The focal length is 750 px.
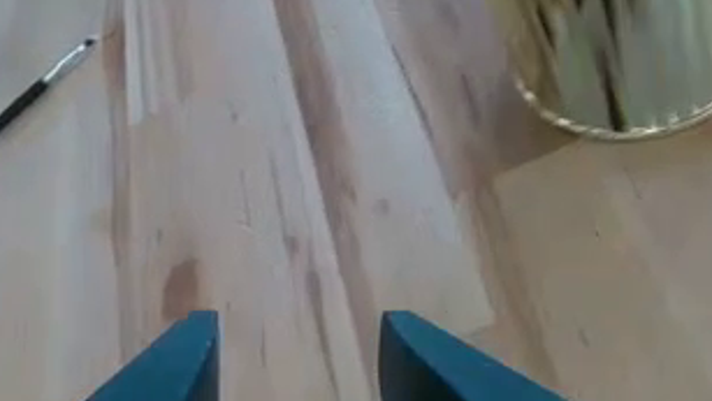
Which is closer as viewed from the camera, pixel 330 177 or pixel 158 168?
pixel 330 177

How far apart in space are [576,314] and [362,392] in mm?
68

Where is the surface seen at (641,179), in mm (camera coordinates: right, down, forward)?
(84, -6, 243)

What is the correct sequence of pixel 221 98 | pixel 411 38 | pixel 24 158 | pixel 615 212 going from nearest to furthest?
pixel 615 212 → pixel 411 38 → pixel 221 98 → pixel 24 158

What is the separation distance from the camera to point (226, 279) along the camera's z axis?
28.7cm

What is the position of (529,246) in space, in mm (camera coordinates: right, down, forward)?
(53, 14, 245)

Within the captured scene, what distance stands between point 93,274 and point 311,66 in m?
0.13

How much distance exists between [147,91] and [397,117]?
0.476ft

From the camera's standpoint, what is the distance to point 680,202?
234 mm

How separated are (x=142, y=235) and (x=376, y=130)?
11.0 cm

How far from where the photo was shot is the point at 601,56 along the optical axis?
0.741ft

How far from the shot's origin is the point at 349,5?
342 millimetres

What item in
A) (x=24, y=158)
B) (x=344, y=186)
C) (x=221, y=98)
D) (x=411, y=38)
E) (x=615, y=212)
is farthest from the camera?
(x=24, y=158)

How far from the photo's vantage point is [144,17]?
1.349ft

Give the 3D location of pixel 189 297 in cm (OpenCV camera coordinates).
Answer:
(-6.6, 3.8, 29.0)

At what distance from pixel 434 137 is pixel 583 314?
0.09 metres

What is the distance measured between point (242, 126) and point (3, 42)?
0.783 feet

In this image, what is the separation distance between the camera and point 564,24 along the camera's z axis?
218 millimetres

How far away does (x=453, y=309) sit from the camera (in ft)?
0.80

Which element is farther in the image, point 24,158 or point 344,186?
point 24,158

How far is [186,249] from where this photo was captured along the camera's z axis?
0.30 metres

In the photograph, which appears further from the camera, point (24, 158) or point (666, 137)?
point (24, 158)

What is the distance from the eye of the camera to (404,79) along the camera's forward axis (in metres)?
0.30
